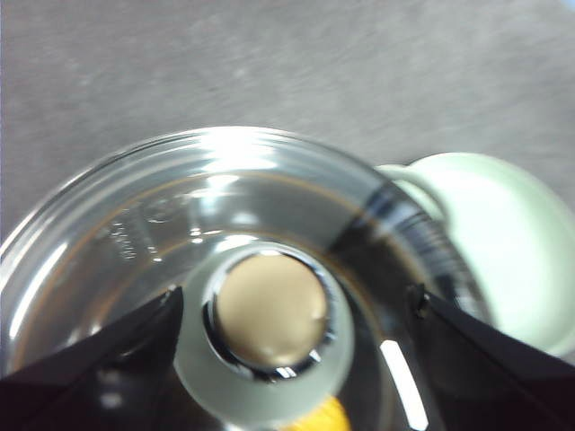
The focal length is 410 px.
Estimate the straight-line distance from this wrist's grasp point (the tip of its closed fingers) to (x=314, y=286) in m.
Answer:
0.016

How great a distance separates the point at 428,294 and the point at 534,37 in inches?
25.28

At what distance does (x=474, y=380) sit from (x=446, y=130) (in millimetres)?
429

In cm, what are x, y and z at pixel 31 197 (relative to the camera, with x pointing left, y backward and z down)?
(22.1, -34.5, -1.5)

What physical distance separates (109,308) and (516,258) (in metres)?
0.365

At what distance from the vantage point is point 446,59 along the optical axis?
21.30 inches

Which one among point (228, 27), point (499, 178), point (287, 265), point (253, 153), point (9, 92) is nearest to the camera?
point (287, 265)

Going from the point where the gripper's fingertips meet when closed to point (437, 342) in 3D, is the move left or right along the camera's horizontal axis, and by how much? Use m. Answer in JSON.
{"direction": "right", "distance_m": 0.038}

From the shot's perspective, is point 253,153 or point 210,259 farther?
point 253,153

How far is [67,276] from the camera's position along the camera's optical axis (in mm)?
210

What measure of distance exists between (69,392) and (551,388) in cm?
8.5

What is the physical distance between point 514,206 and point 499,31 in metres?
0.312

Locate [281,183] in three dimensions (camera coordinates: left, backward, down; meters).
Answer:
(0.008, -0.252, -0.020)

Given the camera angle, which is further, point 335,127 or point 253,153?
point 335,127

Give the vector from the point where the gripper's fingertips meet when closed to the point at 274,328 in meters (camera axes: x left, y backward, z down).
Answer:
(0.007, -0.005, 0.011)

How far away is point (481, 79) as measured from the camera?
53.3 cm

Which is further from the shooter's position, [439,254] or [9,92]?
[9,92]

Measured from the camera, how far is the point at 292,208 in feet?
0.856

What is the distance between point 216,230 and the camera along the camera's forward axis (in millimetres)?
272

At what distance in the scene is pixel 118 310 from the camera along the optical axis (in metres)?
0.244

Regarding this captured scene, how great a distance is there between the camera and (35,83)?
400 millimetres

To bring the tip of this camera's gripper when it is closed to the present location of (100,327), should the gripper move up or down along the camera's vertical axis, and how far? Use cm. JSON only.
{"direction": "down", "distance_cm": 3.7}

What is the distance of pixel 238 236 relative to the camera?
0.904 feet

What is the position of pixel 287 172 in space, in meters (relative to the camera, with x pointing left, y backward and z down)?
(0.004, -0.249, -0.027)

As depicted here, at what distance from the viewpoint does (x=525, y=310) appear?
1.234 feet

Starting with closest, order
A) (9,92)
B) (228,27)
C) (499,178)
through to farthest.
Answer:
(9,92)
(499,178)
(228,27)

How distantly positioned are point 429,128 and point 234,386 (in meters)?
0.402
